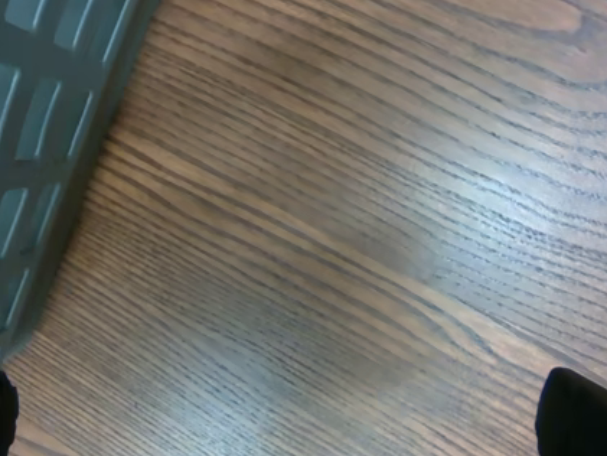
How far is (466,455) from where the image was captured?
21.2 centimetres

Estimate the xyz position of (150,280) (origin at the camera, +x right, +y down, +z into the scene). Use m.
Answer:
(-0.073, 0.025, 0.219)

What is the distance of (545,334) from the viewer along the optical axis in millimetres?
204

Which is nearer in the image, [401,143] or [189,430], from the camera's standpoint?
[401,143]

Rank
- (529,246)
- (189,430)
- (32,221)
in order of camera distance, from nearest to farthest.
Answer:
(32,221) < (529,246) < (189,430)

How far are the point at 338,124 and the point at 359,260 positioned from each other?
0.196ft

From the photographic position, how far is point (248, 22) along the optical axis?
0.669 ft

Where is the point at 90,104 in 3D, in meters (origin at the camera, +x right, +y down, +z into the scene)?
(-0.080, -0.046, 0.170)

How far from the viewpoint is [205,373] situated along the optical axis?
0.22 meters

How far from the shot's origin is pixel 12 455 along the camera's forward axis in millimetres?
236

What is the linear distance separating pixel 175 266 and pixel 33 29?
0.12 meters

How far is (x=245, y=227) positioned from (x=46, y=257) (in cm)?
8.9

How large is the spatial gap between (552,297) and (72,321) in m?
0.22

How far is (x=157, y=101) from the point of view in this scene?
0.693ft

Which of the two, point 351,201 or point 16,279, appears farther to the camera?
point 351,201

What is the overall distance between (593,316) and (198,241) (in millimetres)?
171

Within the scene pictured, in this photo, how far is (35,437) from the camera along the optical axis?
9.19 inches

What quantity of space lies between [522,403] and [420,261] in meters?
0.13

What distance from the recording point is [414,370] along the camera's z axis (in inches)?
8.29

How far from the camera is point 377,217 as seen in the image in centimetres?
20.6

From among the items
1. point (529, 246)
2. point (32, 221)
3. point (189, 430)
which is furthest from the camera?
point (189, 430)

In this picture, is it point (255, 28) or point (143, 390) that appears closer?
point (255, 28)

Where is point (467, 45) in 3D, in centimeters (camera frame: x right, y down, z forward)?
(6.6, -7.4, 19.7)
